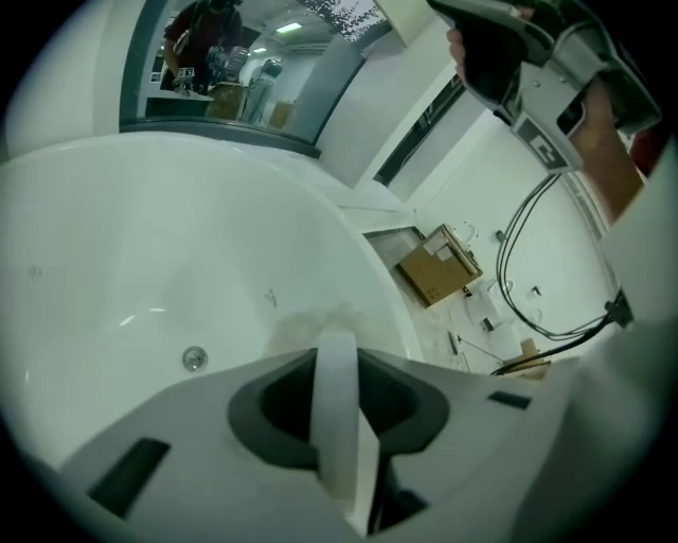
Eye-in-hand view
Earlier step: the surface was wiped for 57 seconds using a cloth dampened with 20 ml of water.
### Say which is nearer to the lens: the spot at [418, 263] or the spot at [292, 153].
The spot at [292, 153].

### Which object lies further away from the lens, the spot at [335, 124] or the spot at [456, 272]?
The spot at [456, 272].

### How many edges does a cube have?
A cube has 12 edges.

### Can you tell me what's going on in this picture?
A fisheye view looks past a pale gripper into a big white tub-like basin with a brownish smudge, with a dark-framed pane of glass behind it and a cluttered floor to the side.

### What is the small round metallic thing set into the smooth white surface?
A drain

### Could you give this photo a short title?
Gripper over a white basin

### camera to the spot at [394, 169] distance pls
~122.2 cm.

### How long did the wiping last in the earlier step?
The wiping lasted 57 seconds.

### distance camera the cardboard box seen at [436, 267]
~108.5 cm.

